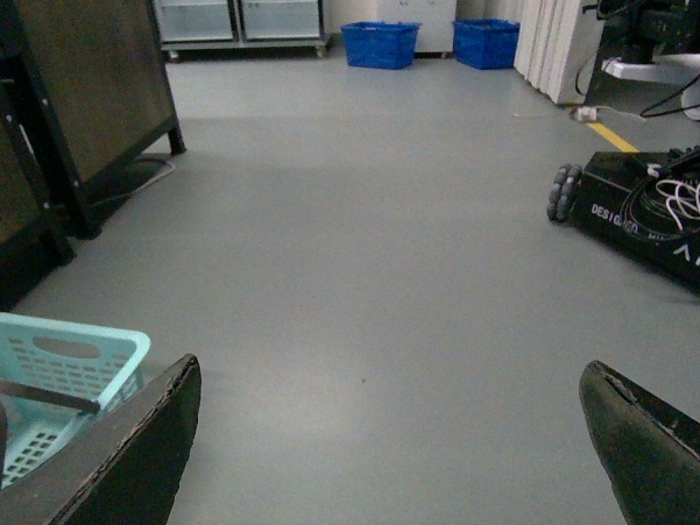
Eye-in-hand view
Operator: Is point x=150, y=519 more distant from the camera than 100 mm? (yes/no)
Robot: No.
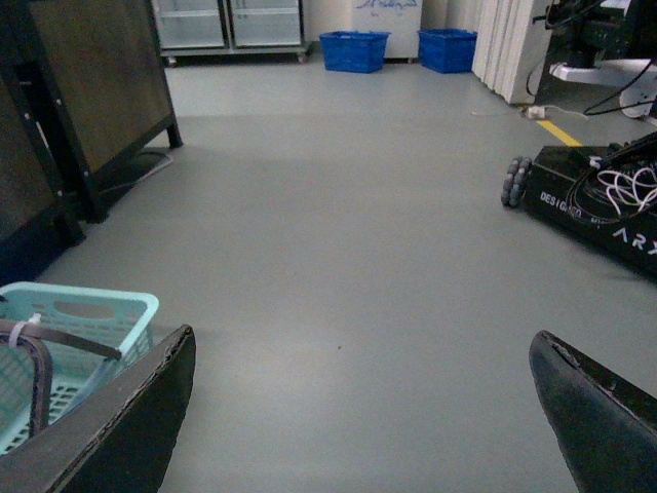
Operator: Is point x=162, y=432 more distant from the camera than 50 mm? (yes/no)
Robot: Yes.
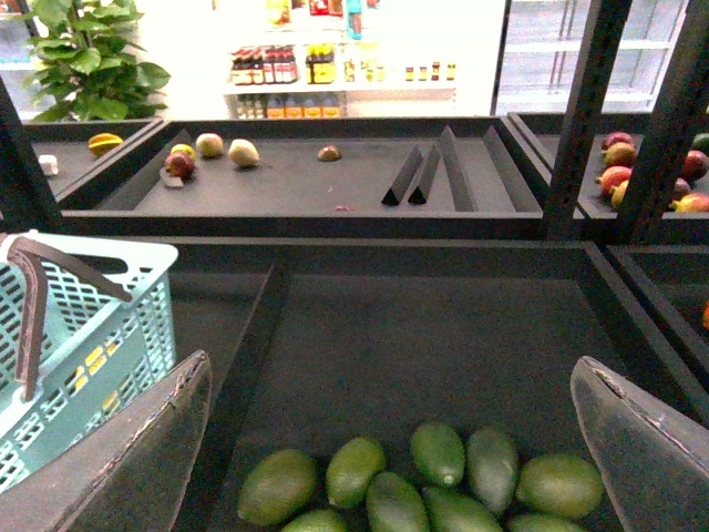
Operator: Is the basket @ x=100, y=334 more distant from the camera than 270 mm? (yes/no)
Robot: Yes.
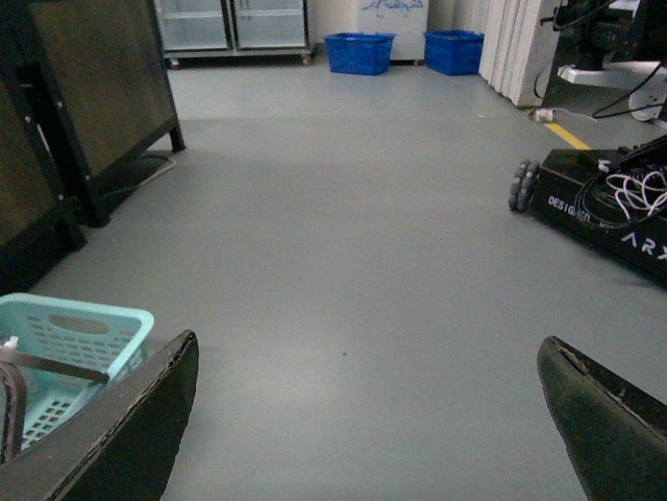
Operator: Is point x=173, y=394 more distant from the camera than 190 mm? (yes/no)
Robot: No.
